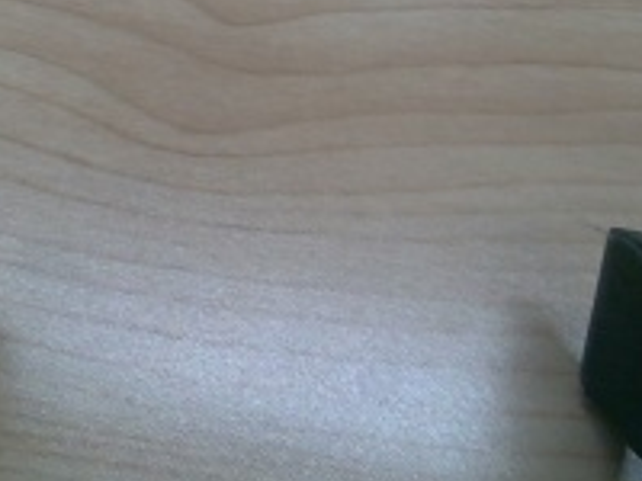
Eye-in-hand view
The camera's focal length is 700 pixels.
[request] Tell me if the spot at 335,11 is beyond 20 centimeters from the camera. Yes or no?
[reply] no
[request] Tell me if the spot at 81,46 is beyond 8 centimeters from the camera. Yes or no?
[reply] yes
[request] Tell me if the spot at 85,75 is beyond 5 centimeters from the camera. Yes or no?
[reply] yes
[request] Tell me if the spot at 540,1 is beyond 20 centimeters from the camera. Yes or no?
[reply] no
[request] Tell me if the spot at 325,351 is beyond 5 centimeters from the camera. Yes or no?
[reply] yes
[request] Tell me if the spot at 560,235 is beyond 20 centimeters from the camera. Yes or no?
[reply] no
